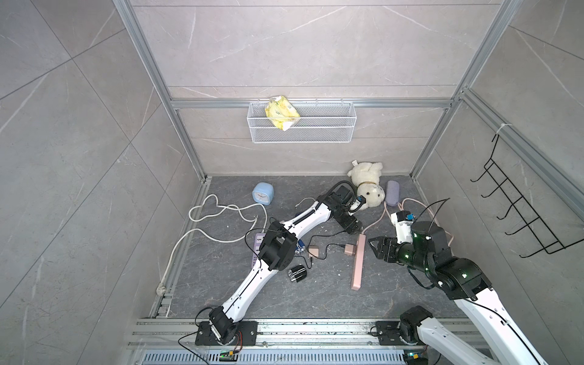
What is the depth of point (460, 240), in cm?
94.6
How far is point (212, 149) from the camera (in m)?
1.14
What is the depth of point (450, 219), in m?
0.99
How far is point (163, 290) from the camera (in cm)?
87.6
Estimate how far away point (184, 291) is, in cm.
84.8
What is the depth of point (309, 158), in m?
1.17
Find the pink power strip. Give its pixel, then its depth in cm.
(360, 259), 88.5 cm
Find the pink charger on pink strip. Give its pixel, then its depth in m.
(349, 251), 0.926 m
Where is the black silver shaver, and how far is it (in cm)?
(298, 273), 85.5 cm
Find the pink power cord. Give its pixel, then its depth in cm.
(410, 199), 110.5 cm
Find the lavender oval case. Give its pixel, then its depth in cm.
(392, 186), 115.0 cm
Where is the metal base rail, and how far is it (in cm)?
(150, 342), 73.8 cm
